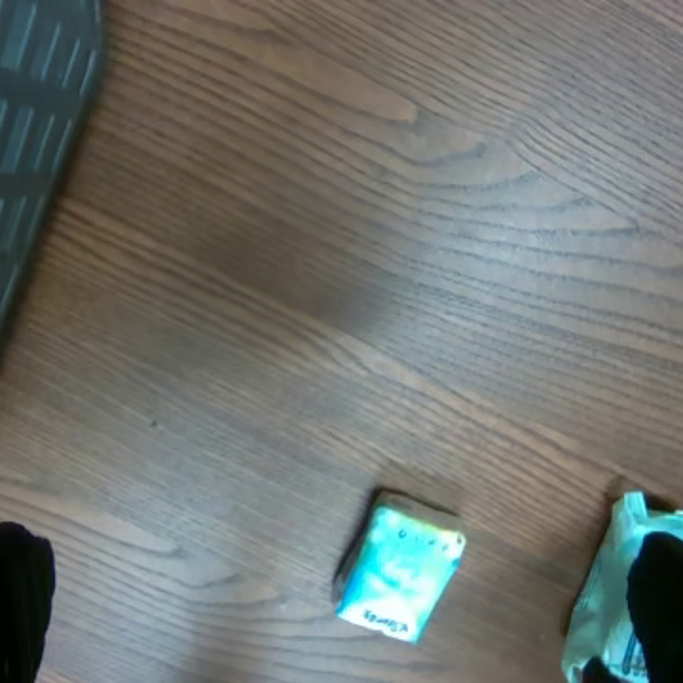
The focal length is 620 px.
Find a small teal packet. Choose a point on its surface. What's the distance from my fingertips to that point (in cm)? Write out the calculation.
Where the fingertips would meet: at (328, 561), depth ≈ 9.5 cm
Small teal packet: at (401, 562), depth ≈ 33.8 cm
Ahead = object depth − fingertip depth = 33.8 − 9.5 = 24.3 cm
Right of the fingertips ≈ 3.7 cm
Down from the fingertips ≈ 8.7 cm
Distance = √(ahead² + right² + down²) = √(24.3² + 3.7² + 8.7²) = 26.1 cm
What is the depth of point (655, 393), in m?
0.345
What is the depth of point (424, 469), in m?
0.356
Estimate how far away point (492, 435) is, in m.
0.351
